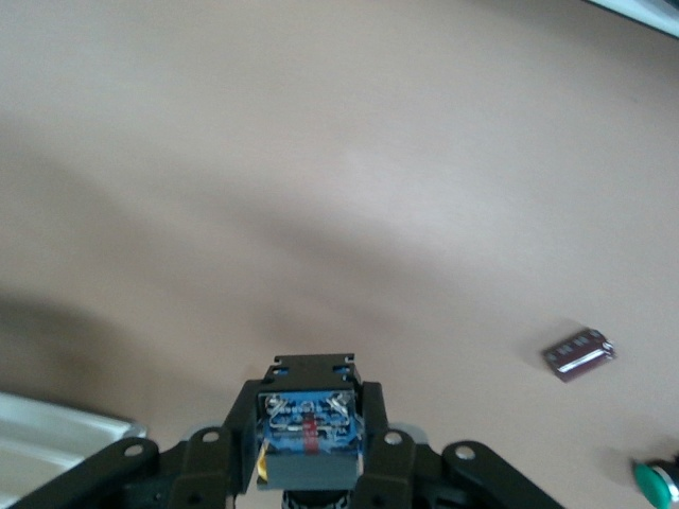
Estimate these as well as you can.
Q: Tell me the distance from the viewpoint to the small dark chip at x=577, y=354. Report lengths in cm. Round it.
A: 37
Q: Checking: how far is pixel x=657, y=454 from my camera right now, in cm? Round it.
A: 40
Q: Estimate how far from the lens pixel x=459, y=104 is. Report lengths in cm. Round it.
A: 38
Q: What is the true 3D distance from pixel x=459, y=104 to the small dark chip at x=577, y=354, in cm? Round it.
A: 26
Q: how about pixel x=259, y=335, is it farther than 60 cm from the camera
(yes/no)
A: no
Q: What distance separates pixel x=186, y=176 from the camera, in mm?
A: 419
